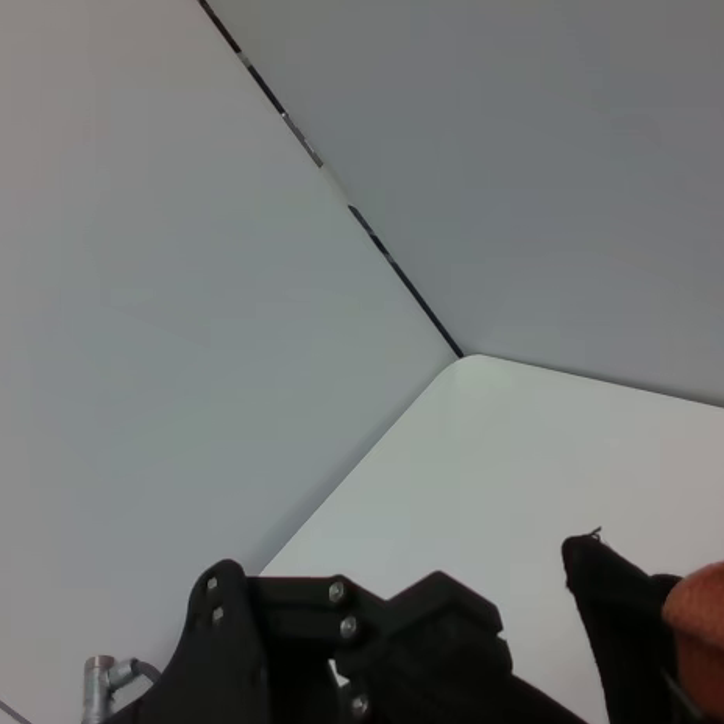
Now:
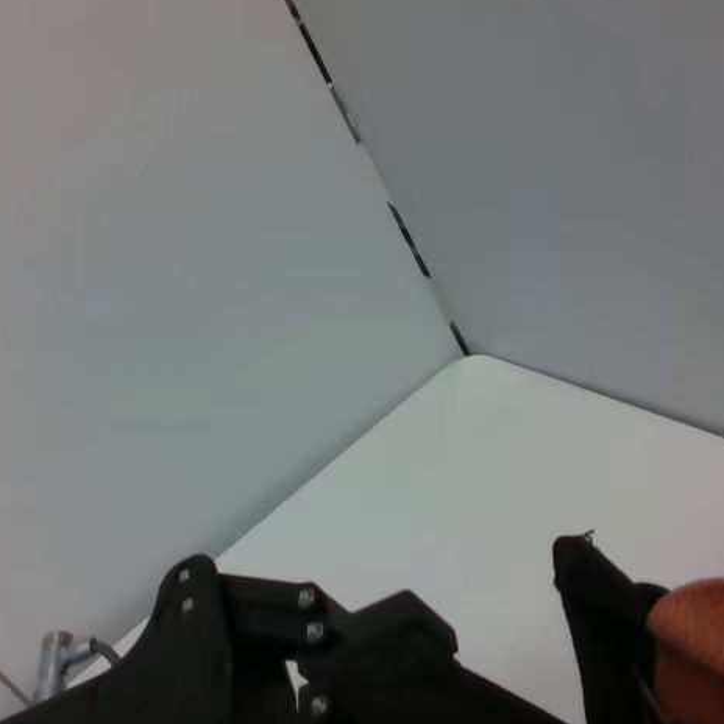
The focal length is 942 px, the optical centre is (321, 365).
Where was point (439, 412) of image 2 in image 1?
[439, 419]
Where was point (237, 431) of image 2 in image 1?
[240, 467]
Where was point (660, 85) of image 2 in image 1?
[600, 66]
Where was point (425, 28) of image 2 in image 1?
[361, 41]
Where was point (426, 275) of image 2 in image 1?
[406, 282]
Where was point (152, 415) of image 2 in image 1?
[150, 465]
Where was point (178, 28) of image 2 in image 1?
[119, 76]
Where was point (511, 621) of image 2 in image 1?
[536, 628]
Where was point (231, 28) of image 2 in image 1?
[172, 67]
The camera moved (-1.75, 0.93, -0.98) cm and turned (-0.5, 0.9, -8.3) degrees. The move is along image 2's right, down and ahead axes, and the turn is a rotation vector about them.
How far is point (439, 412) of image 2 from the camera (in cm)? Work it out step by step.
In image 1: (439, 419)
Lens distortion: small
Without the rotation = (439, 419) rotated by (0.5, -0.9, 8.3) degrees = (416, 426)
Disparity in x = 416 - 439 = -23 px
Pixels from centre = 416 - 321 = 95 px
Depth = (focal length × move right - pixels from centre × move ahead) / disparity = (942 × (-1.75) - 95 × (-0.98)) / (-23) = (-1648.5 - (-93.1)) / (-23) = -1555.4 / (-23) = 67.6 cm
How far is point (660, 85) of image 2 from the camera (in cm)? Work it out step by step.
In image 1: (600, 66)
Lens distortion: small
Without the rotation = (600, 66) rotated by (0.5, -0.9, 8.3) degrees = (625, 101)
Disparity in x = 625 - 660 = -35 px
Pixels from centre = 625 - 321 = 304 px
Depth = (focal length × move right - pixels from centre × move ahead) / disparity = (942 × (-1.75) - 304 × (-0.98)) / (-35) = (-1648.5 - (-297.92)) / (-35) = -1350.58 / (-35) = 38.6 cm
